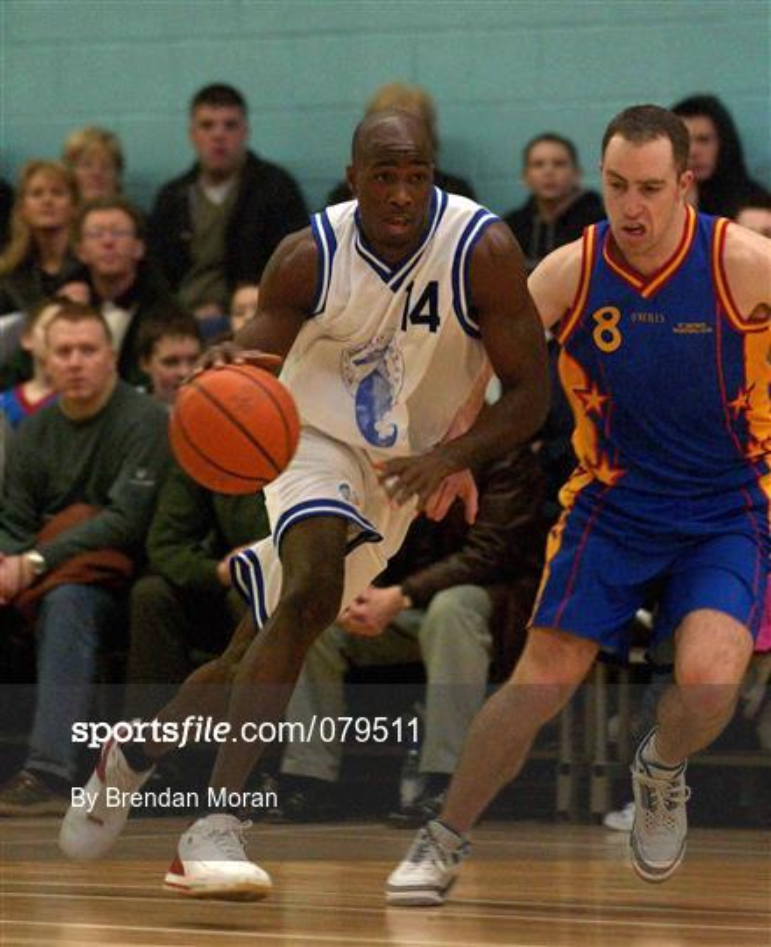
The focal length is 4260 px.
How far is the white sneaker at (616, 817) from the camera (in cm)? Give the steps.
Edge pixels: (625, 804), (625, 833)
True span across the line of sight ~ 9.2 cm
Span in pixels = 833 - 804 = 29 px
Distance from the camera = focal length * true span / span in pixels = 4260 * 9.2 / 29 = 1351.4 cm
